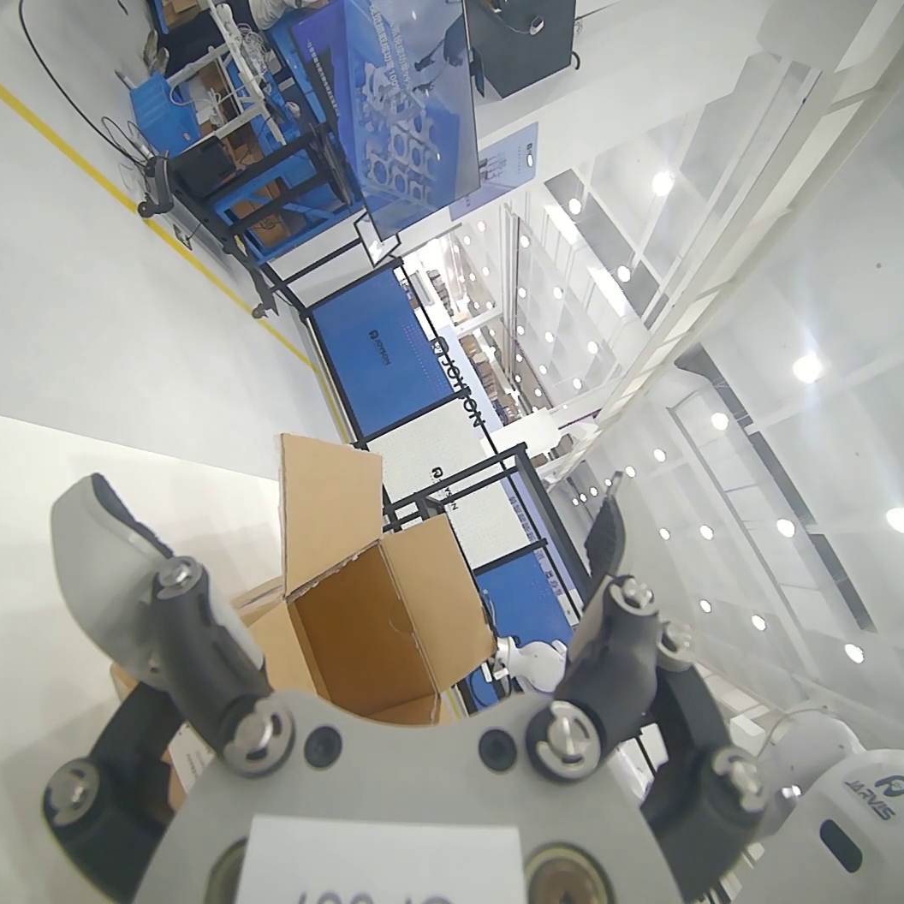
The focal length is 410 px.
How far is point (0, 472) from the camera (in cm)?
29.1
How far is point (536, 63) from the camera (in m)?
2.748
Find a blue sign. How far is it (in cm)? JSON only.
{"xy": [388, 67], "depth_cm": 185.9}
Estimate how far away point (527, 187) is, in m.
3.674
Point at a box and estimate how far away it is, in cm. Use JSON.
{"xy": [372, 622], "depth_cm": 57.9}
